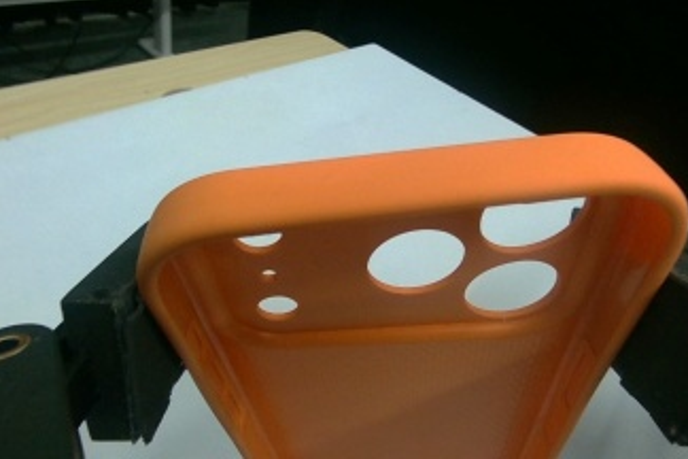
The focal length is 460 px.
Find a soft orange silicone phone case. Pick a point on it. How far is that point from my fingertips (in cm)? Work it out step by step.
Where the fingertips would meet: pixel (385, 235), depth ≈ 11.4 cm
Soft orange silicone phone case: pixel (387, 372), depth ≈ 8.8 cm
Ahead = object depth − fingertip depth = 8.8 − 11.4 = -2.6 cm
Right of the fingertips ≈ -0.2 cm
Down from the fingertips ≈ 2.5 cm
Distance = √(ahead² + right² + down²) = √((-2.6)² + (-0.2)² + 2.5²) = 3.6 cm
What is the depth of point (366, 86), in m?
0.47
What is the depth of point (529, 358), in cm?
8.7
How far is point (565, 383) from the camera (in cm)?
9.0
